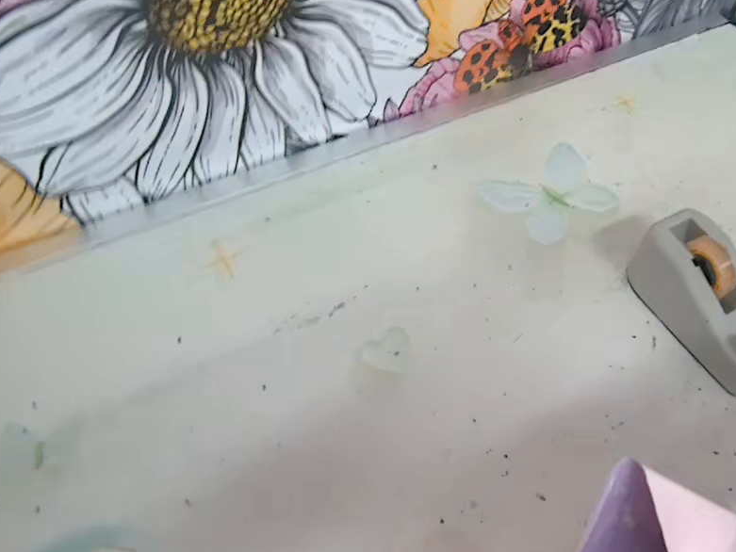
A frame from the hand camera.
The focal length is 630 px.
> the depth at the spot at pixel 615,430? Answer in a sentence.
The scene depth at the spot at pixel 615,430 is 0.376 m.
> the depth at the spot at pixel 474,384? Answer in a sentence.
The scene depth at the spot at pixel 474,384 is 0.406 m.
> the depth at the spot at pixel 308,223? Answer in a sentence.
The scene depth at the spot at pixel 308,223 is 0.499 m.
> the depth at the spot at pixel 384,280? Answer in a sentence.
The scene depth at the spot at pixel 384,280 is 0.462 m.
> the depth at the spot at pixel 657,78? Answer in a sentence.
The scene depth at the spot at pixel 657,78 is 0.588 m.
